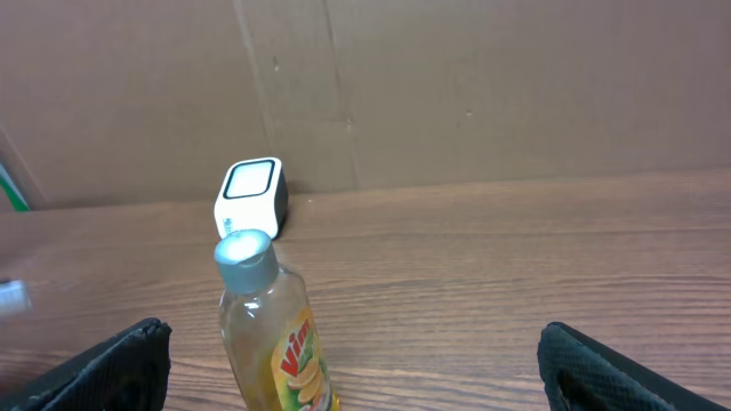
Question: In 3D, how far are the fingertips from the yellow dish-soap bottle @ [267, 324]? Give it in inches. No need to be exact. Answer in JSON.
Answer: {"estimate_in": 5}

